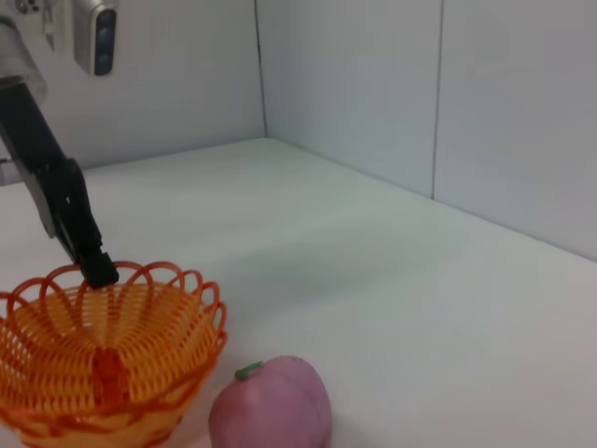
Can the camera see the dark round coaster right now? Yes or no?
no
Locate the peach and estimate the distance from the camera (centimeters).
(270,407), 27.4 centimeters
